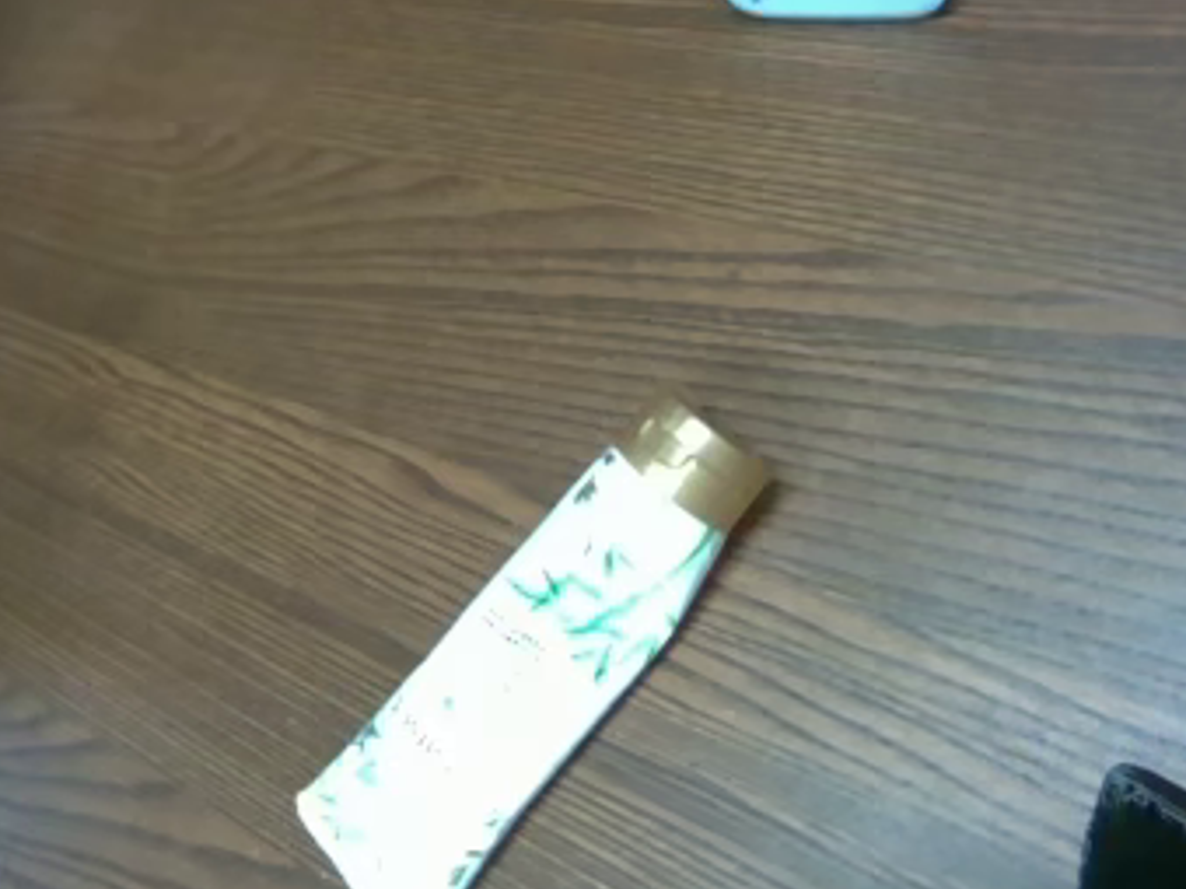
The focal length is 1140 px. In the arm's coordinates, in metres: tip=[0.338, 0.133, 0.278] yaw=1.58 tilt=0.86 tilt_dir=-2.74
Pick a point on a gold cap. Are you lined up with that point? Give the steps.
Gold cap: at (715, 481)
Spot straight below the gripper: (923, 828)
Gap right in the image ~ -0.050 m
Gap up in the image ~ 0.106 m
Image right, in the arm's axes = (cos(yaw), sin(yaw)) = (cos(1.58), sin(1.58)) = (-0.009, 1.000)
Image up, in the arm's axes = (-sin(yaw), cos(yaw)) = (-1.000, -0.009)
Move = gap right * image right + gap up * image up = -0.050 * (-0.009, 1.000) + 0.106 * (-1.000, -0.009) = (-0.106, -0.051) m
Goal = tip + move = (0.338, 0.133) + (-0.106, -0.051) = (0.232, 0.082) m
Distance to move = sqrt((-0.106)**2 + (-0.051)**2) = 0.118 m
Lined up (within 0.02 m)? 0.118 >= 0.02, so no
